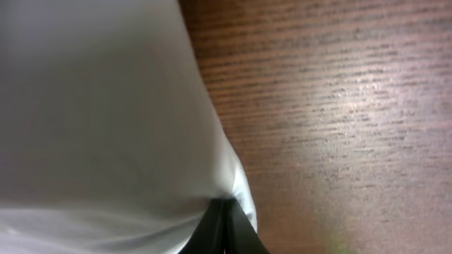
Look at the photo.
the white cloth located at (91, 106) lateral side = Left
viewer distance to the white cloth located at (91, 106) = 7cm
